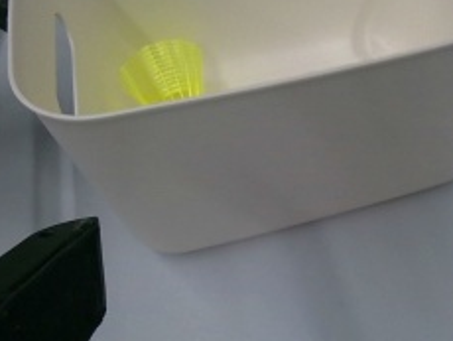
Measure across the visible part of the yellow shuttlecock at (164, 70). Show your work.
Physical size ~ 5.7 cm
Edges: (121, 77), (200, 65)
Apparent size = sqrt((200 - 121)**2 + (77 - 65)**2) = 80 px
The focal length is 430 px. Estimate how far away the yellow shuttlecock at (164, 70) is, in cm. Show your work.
Depth = focal length * physical size / apparent size = 430 * 5.7 / 80 = 30.6 cm
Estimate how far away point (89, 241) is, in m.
0.082
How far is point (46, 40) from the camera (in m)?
0.214
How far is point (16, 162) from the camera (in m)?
0.326
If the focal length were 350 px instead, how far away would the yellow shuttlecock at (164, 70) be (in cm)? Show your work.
Depth = focal length * physical size / apparent size = 350 * 5.7 / 80 = 24.9 cm
